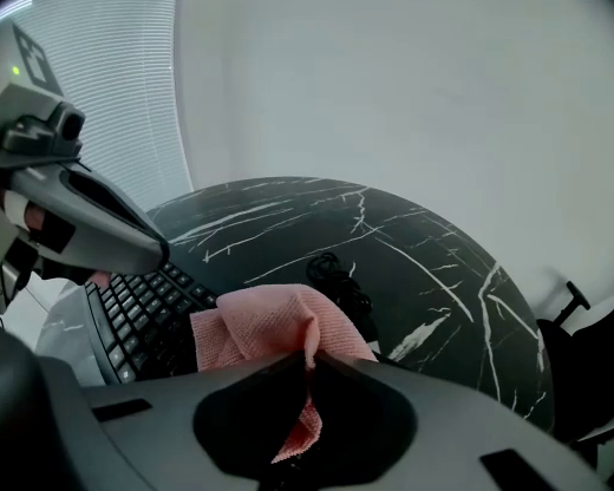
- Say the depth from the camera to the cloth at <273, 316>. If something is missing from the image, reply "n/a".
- Roughly 4.6 in.
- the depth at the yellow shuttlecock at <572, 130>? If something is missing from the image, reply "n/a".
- n/a
